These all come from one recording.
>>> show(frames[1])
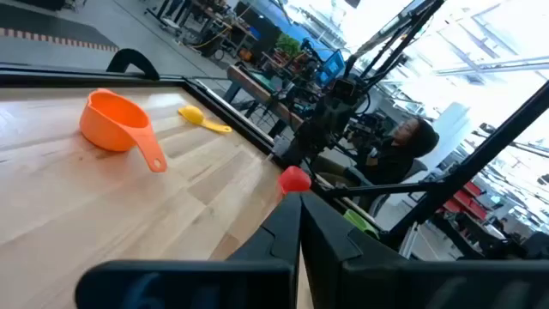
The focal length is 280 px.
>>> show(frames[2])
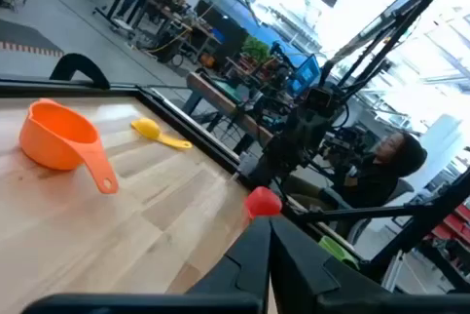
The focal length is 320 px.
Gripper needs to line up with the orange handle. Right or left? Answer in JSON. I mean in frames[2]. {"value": "left"}
